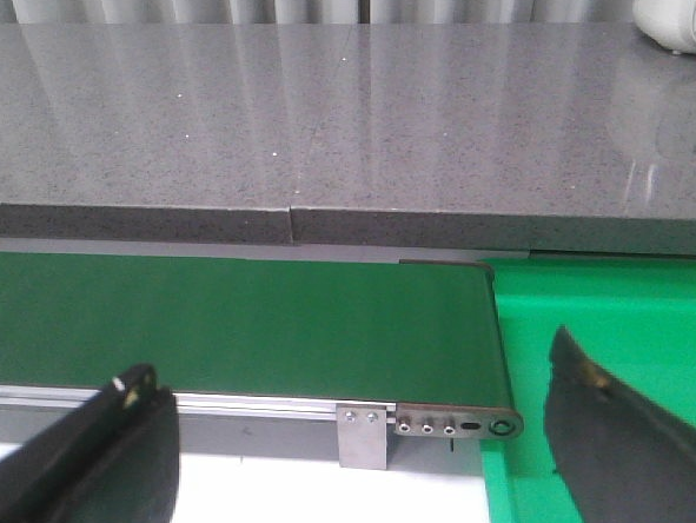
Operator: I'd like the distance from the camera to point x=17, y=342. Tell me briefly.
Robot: About 0.439 m.
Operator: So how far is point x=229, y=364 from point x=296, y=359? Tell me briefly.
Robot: About 0.048 m, straight-line.
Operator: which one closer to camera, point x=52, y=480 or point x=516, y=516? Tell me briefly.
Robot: Point x=52, y=480 is closer to the camera.
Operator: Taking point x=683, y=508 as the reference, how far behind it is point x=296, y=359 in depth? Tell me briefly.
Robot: I'd say 0.344 m.
